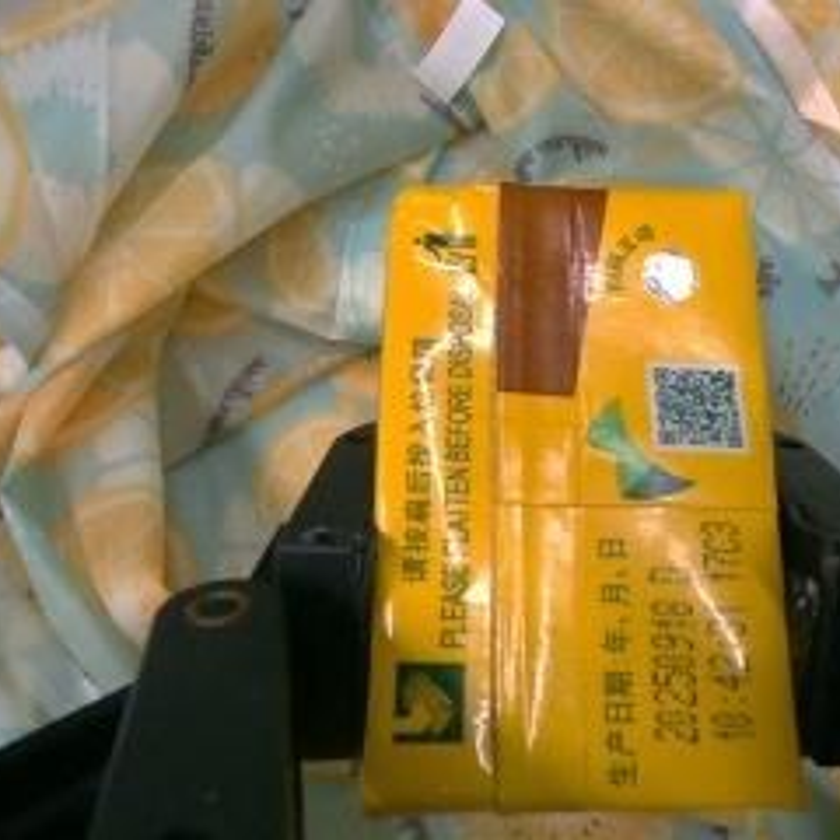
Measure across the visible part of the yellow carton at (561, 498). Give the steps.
Real span: about 4.2 cm
Endpoints: (379, 498), (775, 498)
Apparent span = 775 - 379 = 396 px
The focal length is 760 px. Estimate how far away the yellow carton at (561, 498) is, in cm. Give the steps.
Depth = focal length * real span / apparent span = 760 * 4.2 / 396 = 8.1 cm
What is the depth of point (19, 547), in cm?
12.6
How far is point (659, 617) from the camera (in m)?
0.078
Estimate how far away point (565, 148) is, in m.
0.167
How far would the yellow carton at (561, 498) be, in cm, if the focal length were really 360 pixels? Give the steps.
Depth = focal length * real span / apparent span = 360 * 4.2 / 396 = 3.8 cm
